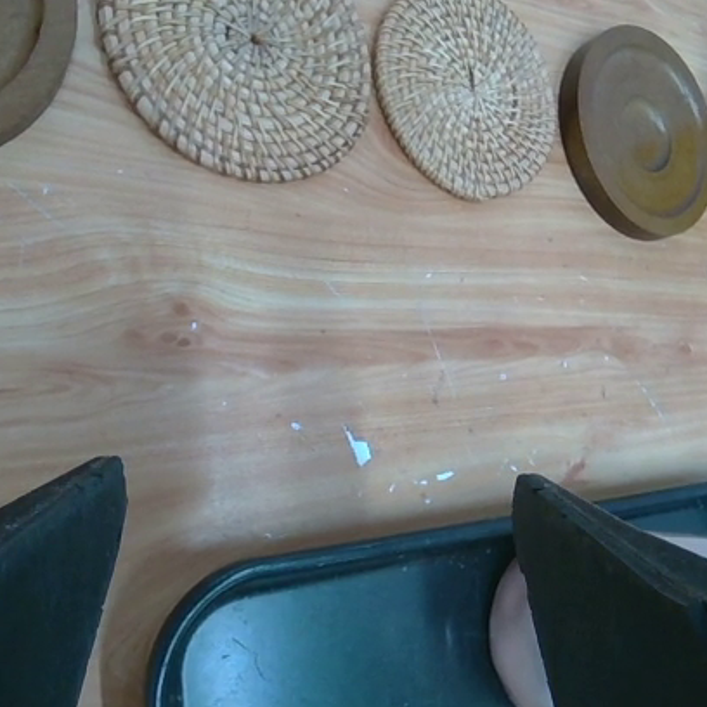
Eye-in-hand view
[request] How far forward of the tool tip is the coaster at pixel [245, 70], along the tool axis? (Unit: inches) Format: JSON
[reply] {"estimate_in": 6.5}
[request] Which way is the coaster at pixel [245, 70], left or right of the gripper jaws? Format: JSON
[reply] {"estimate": "left"}
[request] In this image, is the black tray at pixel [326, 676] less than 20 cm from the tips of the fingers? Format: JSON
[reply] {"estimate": true}
